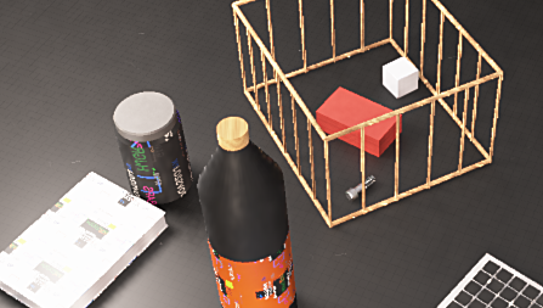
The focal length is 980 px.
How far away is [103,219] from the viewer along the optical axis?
1.253 m

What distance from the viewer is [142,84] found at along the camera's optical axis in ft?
4.790

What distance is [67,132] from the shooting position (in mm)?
1404

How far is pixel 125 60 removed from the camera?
1500 millimetres

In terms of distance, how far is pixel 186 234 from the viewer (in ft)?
4.133

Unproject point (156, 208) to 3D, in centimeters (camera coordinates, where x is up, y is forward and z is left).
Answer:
(-7.0, 125.9, 14.7)

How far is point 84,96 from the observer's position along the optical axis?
1452 mm

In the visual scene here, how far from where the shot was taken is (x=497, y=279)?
115.5 centimetres

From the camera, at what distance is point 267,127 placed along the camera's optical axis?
4.499ft

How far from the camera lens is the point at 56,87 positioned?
147.1cm
